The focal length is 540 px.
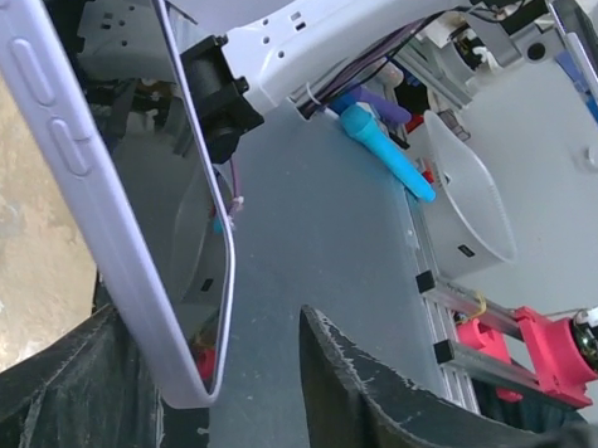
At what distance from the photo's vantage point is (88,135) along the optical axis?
0.299 ft

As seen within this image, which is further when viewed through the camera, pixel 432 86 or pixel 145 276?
pixel 432 86

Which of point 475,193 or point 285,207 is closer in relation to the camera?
point 285,207

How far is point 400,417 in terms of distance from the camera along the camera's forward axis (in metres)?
0.078

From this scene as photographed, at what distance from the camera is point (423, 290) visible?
2.744ft

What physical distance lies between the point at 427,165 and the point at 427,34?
0.532 meters

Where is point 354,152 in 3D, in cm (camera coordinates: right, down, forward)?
(8.9, -11.9, 92.0)

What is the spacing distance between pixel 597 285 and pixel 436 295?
1.761 m

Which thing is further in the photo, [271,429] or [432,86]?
[432,86]

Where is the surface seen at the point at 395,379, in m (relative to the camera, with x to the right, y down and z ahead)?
(0.017, 0.027, 0.097)

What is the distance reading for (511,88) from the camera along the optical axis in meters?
2.863

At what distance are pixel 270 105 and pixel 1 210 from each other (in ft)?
0.766

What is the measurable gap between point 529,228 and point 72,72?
8.795 ft

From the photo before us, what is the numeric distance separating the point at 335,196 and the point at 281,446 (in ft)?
1.299

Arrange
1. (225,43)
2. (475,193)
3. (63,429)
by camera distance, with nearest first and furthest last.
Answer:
1. (63,429)
2. (225,43)
3. (475,193)

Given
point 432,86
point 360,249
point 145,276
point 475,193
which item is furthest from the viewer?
point 432,86

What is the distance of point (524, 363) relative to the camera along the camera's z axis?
1008 millimetres

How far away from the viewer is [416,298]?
0.820 meters

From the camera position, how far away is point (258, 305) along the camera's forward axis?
56.3cm

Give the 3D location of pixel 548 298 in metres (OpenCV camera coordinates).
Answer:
(1.041, 0.316, 2.389)

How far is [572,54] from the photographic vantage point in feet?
2.013

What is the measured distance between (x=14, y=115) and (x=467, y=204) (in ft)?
3.418

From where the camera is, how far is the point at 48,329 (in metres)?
0.386
